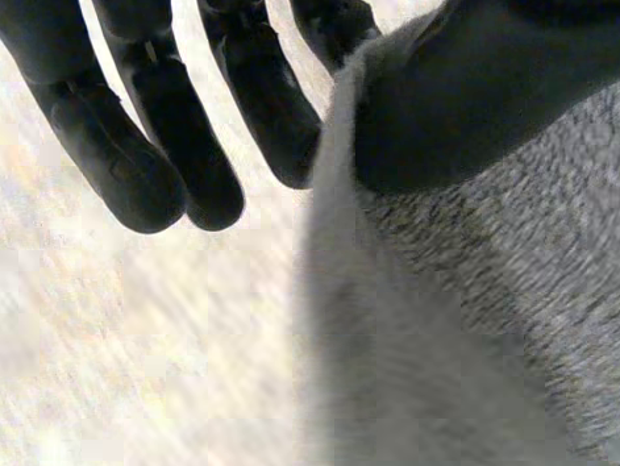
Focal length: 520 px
Input: what depth is the point at 248,350 at
Output: 55.5 centimeters
Input: what depth is the point at 212,333 at
Output: 54.5 centimeters
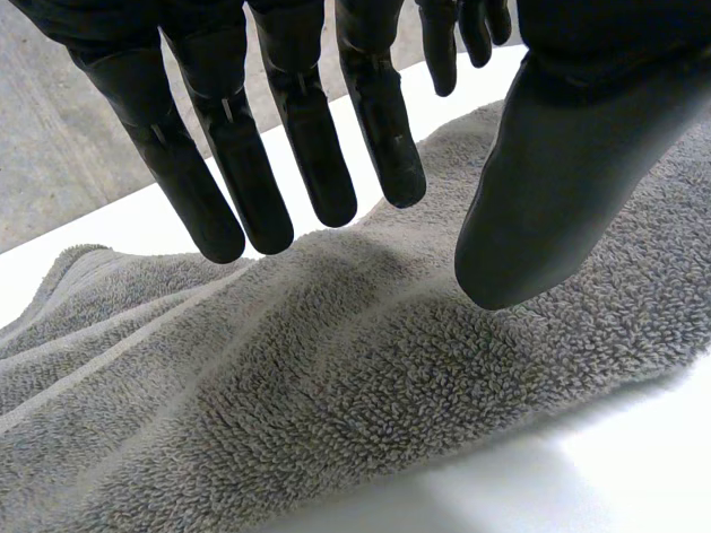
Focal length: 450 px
Input: what depth is the point at 20,78 at
Output: 51.8 centimeters
Input: what depth is the point at 410,47 at
Output: 85.4 centimeters
